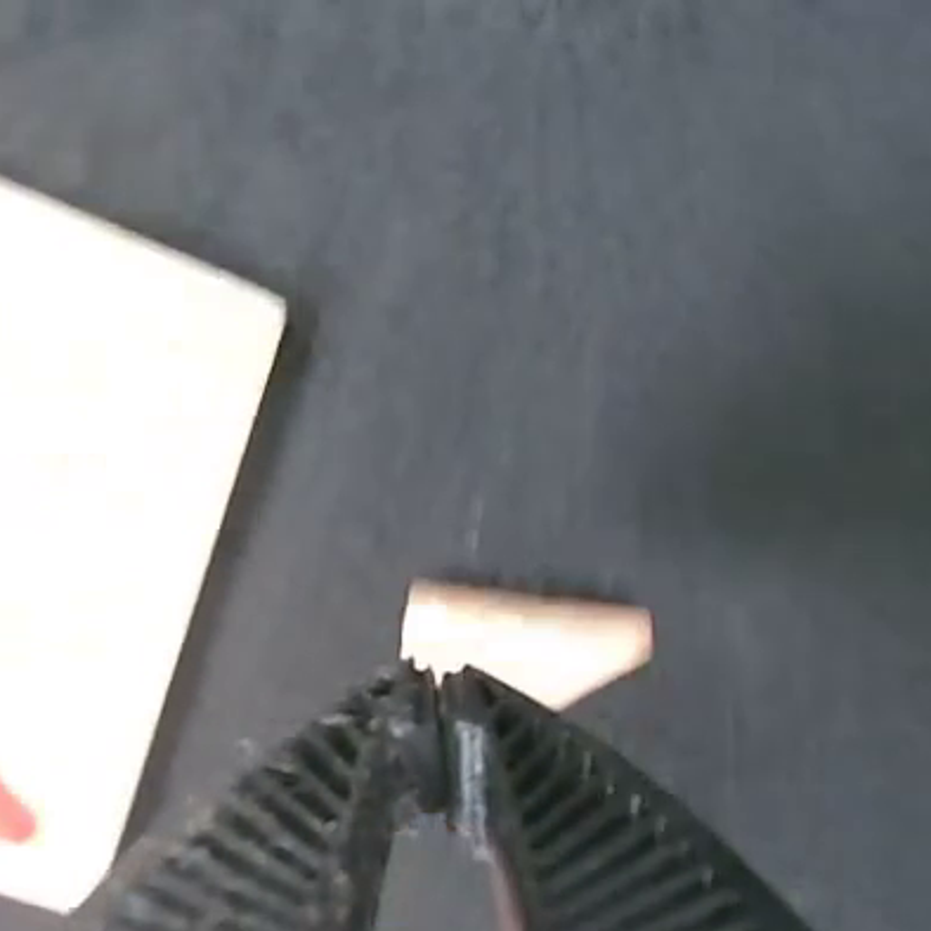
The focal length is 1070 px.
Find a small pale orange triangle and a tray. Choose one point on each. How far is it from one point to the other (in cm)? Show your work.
Small pale orange triangle: at (528, 634), depth ≈ 15.3 cm
Tray: at (121, 447), depth ≈ 13.8 cm
Offset in the image plane ≈ 5.8 cm
Depth offset = 15.3 - 13.8 = 1.5 cm
Distance = √(offset in the image plane² + depth offset²) = √(5.8² + 1.5²) = 6.0 cm
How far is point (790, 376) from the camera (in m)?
0.131
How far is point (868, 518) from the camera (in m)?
0.141
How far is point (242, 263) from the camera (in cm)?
12.7
